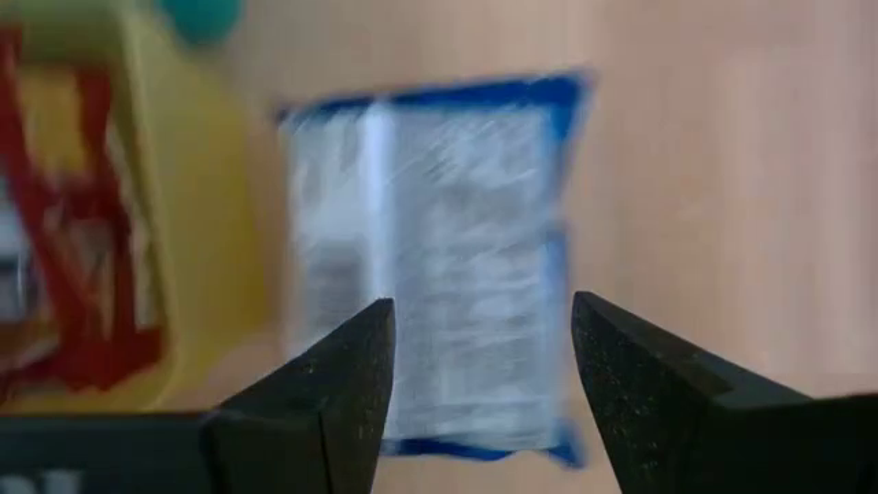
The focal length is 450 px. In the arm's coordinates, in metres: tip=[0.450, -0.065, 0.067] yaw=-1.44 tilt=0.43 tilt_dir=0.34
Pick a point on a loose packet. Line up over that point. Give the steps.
Loose packet: pixel (432, 261)
Spot straight below the gripper: (481, 300)
Offset right in the picture ≈ -0.017 m
Offset up in the picture ≈ 0.015 m
Picture right, in the arm's axes = (cos(yaw), sin(yaw)) = (cos(-1.44), sin(-1.44)) = (0.130, -0.991)
Picture up, in the arm's axes = (-sin(yaw), cos(yaw)) = (0.991, 0.130)
Move = offset right · picture right + offset up · picture up = -0.017 · (0.130, -0.991) + 0.015 · (0.991, 0.130) = (0.013, 0.019) m
Goal = tip + move = (0.450, -0.065) + (0.013, 0.019) = (0.463, -0.046) m
Distance to move = √(0.013² + 0.019²) = 0.023 m
Lined up already (within 0.02 m)? 0.023 ≥ 0.02, so no
